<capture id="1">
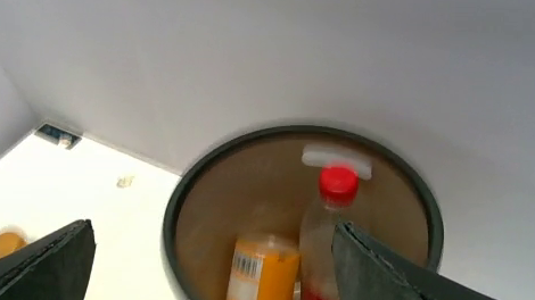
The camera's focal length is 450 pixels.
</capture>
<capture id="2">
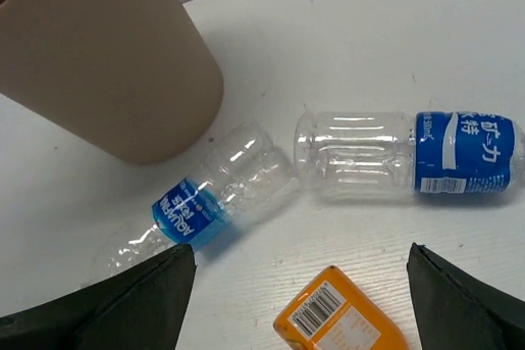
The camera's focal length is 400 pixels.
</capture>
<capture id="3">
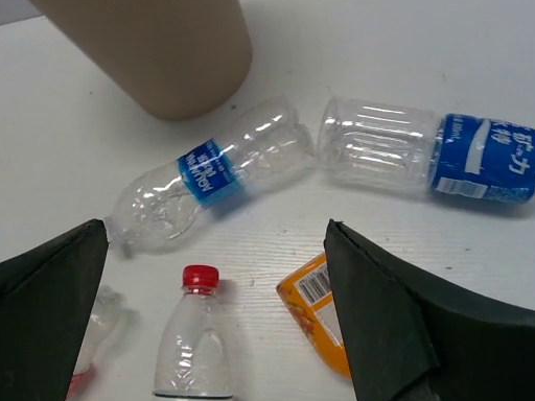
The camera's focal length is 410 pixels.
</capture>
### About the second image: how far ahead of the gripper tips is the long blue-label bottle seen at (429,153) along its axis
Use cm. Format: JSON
{"answer_cm": 13.5}

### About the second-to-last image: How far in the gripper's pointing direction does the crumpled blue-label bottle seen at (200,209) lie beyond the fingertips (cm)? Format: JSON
{"answer_cm": 12.8}

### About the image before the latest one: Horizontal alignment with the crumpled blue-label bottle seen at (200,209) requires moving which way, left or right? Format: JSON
{"answer": "left"}

